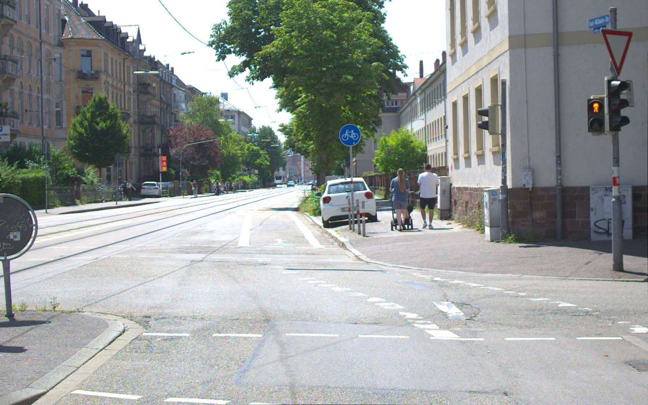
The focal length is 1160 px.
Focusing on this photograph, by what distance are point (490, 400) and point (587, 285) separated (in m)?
8.68

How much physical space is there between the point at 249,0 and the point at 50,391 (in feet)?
184

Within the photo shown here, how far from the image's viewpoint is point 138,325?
1187cm

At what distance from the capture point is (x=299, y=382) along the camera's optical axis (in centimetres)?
873

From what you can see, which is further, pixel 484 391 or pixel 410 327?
pixel 410 327

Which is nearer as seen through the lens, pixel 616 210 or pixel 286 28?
pixel 616 210

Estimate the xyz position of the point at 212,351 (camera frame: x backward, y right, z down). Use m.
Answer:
(-10.33, -0.98, 1.36)

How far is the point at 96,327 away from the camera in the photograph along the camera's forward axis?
11376 mm

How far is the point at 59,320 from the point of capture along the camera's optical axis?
1175cm

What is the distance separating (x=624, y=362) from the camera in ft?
32.4

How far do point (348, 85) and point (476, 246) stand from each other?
94.8 ft

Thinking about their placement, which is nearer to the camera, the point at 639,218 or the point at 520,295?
the point at 520,295

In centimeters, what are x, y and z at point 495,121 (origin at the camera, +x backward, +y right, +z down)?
(-2689, 405, -178)

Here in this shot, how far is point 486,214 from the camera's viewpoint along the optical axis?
28168mm

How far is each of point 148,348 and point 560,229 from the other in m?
14.0

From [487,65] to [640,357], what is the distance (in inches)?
723

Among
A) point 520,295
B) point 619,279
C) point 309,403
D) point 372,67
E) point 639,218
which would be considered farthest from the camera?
point 372,67

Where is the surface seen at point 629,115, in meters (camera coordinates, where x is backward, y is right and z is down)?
(-18.02, 4.80, -1.28)

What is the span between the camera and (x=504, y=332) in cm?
1186

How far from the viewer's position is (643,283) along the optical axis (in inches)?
680

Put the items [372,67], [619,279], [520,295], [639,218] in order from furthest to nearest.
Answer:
1. [372,67]
2. [639,218]
3. [619,279]
4. [520,295]

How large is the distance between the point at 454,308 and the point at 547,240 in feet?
32.1

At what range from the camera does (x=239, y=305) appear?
13558 millimetres
